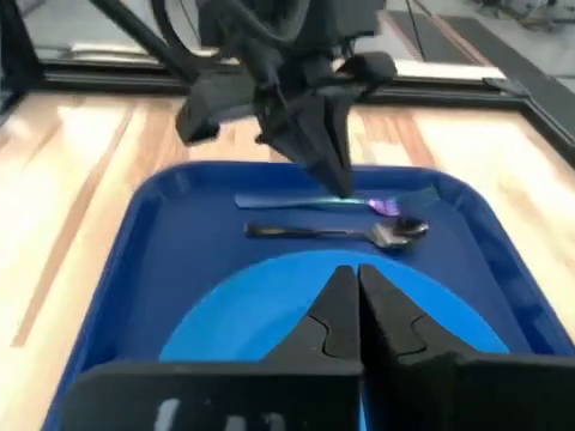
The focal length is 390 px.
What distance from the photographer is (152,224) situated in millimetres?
375

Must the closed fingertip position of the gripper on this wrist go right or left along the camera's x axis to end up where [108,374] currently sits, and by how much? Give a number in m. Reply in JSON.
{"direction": "left", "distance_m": 0.033}

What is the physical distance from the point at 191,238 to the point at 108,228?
79mm

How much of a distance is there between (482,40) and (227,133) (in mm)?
4189

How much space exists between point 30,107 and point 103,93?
0.090 meters

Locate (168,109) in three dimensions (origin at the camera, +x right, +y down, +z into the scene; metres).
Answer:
(-0.163, -0.145, 0.540)

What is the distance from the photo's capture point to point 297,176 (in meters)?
0.417

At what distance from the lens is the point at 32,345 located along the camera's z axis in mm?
280

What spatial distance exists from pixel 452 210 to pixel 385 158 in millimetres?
113

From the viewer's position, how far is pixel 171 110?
0.538 m

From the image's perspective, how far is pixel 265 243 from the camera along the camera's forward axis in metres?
0.364

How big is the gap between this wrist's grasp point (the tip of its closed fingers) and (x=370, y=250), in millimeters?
262

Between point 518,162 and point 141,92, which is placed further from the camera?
point 141,92

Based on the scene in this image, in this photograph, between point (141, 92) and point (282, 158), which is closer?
point (282, 158)

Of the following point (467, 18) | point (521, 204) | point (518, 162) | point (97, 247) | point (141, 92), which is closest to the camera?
point (97, 247)

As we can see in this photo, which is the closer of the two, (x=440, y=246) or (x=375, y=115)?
(x=440, y=246)

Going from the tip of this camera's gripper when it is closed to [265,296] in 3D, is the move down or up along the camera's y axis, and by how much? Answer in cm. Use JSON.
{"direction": "down", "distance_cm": 4.4}

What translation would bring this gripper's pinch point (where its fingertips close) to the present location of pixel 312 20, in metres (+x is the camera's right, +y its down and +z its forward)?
(-0.002, -0.142, 0.135)

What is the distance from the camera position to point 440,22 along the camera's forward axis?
13.410ft

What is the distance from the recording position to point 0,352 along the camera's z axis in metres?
0.275

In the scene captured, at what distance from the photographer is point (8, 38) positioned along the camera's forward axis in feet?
1.613

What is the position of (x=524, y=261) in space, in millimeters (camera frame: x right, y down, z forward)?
(211, 41, 330)

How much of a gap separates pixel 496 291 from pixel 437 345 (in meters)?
0.319

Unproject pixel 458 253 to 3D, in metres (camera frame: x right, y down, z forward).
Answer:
(0.166, 0.037, 0.365)

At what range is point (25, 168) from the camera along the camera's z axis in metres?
0.427

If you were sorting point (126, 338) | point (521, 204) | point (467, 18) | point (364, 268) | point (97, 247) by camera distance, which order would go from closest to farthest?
point (364, 268), point (126, 338), point (97, 247), point (521, 204), point (467, 18)

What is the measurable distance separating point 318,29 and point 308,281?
0.185 m
